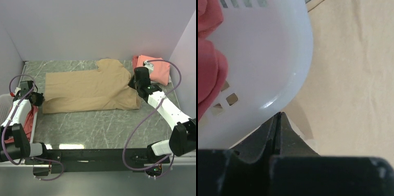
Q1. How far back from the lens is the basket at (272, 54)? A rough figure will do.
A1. Roughly 117 mm

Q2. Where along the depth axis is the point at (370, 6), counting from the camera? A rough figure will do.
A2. Roughly 265 mm

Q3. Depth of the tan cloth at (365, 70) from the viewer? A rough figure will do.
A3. Roughly 323 mm

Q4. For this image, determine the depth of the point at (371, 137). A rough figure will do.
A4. Roughly 449 mm

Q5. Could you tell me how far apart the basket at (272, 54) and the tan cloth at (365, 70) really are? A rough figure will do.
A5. Roughly 240 mm

